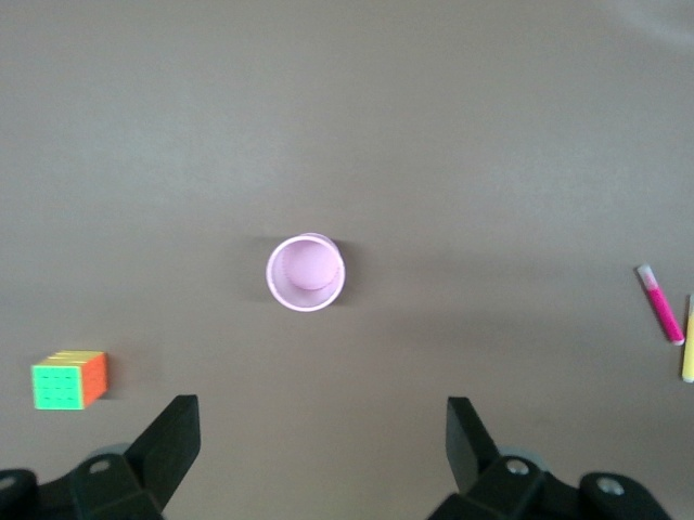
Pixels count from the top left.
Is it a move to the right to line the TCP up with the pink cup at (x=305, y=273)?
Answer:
no
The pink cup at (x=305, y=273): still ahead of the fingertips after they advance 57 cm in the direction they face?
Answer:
no
